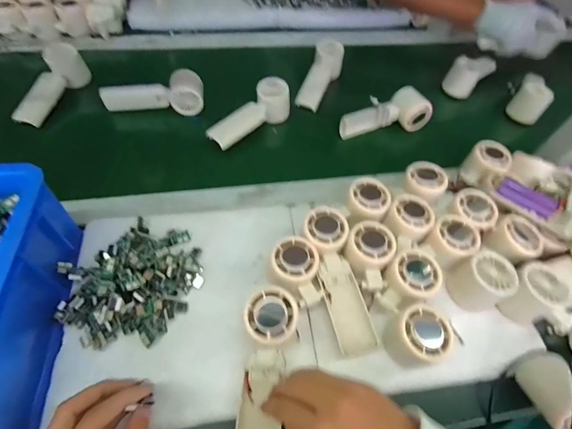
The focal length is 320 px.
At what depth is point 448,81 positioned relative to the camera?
637 mm

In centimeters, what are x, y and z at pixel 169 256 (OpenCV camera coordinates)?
(-13.4, 4.8, 36.5)

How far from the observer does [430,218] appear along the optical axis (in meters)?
0.40

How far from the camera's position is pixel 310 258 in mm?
354

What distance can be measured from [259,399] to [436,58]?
2.770 ft

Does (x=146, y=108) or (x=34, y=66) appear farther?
(x=34, y=66)

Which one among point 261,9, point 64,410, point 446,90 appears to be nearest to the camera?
point 64,410

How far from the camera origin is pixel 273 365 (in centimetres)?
31.7

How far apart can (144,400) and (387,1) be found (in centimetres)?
90.2

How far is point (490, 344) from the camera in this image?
36.0 cm

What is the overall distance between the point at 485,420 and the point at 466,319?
0.334 ft

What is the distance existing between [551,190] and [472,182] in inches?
3.77

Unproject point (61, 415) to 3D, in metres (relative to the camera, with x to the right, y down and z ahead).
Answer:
(-0.174, 0.155, 0.245)

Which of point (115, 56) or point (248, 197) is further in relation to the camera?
point (115, 56)

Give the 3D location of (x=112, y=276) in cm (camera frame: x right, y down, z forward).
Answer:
(-18.8, 6.8, 34.2)

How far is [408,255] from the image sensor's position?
0.37m

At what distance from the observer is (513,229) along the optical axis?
15.52 inches

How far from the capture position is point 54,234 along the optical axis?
1.146 feet

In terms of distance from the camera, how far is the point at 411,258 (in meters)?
0.37

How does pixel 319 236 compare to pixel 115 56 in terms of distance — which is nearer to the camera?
pixel 319 236

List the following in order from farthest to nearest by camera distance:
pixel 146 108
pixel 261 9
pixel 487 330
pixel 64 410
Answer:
pixel 261 9 → pixel 146 108 → pixel 487 330 → pixel 64 410

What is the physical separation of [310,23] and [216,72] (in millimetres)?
252

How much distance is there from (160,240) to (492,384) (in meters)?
0.42
